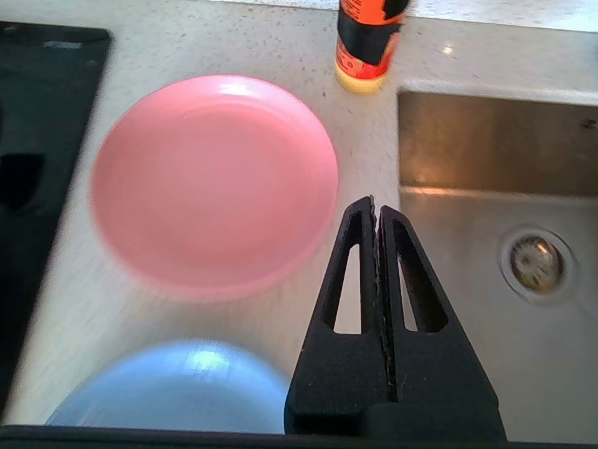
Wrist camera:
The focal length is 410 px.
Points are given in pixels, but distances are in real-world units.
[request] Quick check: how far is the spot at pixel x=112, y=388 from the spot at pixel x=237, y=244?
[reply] about 0.131 metres
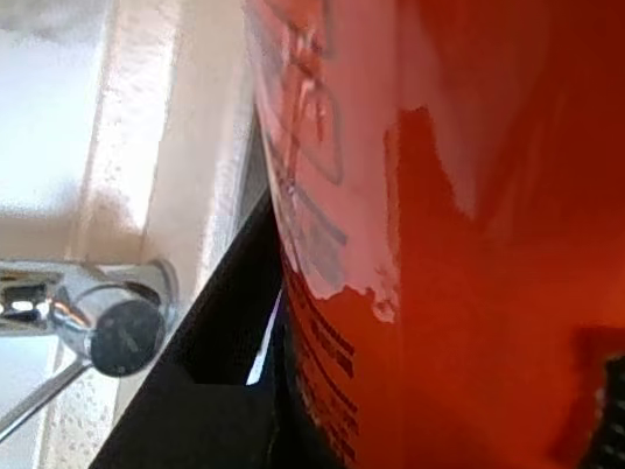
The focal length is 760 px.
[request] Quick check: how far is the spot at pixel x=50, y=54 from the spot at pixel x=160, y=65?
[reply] about 0.070 metres
